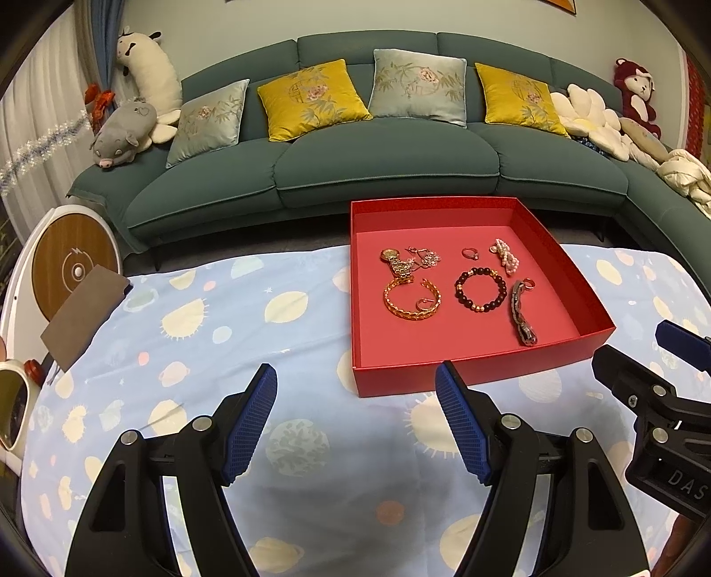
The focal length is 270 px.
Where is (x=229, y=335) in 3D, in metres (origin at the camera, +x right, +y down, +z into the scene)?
(-0.136, 0.039, 0.269)

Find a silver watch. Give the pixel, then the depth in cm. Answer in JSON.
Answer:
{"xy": [521, 318], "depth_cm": 23.6}

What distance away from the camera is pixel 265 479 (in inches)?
6.56

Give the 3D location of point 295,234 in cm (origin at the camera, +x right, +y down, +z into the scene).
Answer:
(-25.7, -26.7, 111.4)

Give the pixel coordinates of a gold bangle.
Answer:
(411, 300)

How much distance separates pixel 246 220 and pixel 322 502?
0.896 m

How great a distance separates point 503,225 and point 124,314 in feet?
1.926

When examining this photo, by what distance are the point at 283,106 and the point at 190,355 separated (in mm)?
1070

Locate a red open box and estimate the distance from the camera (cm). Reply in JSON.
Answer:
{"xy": [412, 347], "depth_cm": 24.0}

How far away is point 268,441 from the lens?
189 millimetres

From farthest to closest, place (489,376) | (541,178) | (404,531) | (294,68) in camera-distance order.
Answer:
1. (294,68)
2. (541,178)
3. (489,376)
4. (404,531)

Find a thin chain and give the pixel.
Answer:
(425, 256)

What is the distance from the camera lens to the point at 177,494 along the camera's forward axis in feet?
0.486

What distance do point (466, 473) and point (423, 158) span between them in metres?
0.774

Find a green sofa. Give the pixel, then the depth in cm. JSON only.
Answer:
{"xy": [378, 160], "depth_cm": 71.9}

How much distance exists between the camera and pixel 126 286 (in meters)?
0.350

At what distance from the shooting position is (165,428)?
193 mm

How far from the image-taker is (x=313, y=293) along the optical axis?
0.300 meters

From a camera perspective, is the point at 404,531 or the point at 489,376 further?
the point at 489,376

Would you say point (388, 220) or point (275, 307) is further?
point (388, 220)

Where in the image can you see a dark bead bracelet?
(481, 291)

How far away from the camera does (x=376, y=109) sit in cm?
96.0

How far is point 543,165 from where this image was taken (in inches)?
26.59
